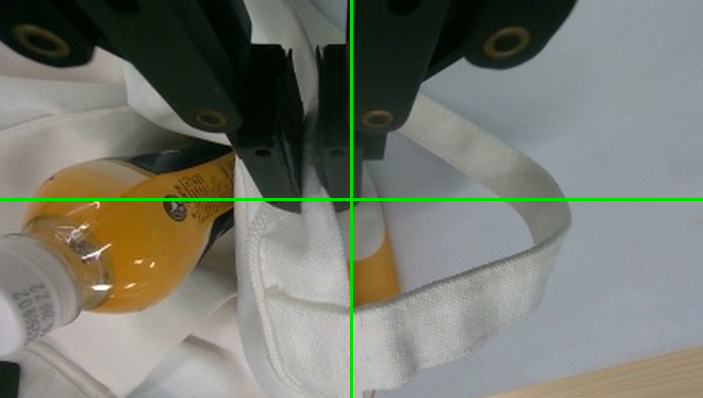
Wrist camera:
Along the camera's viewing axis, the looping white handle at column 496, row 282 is 3.7 inches out.
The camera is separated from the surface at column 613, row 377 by 10.8 inches.
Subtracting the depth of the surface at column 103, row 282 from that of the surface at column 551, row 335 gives 4.9 inches.
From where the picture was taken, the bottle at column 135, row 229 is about 5.2 inches away.
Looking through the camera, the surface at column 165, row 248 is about 5.5 inches away.
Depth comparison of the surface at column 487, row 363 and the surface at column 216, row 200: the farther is the surface at column 487, row 363.
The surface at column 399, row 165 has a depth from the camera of 9.2 inches.
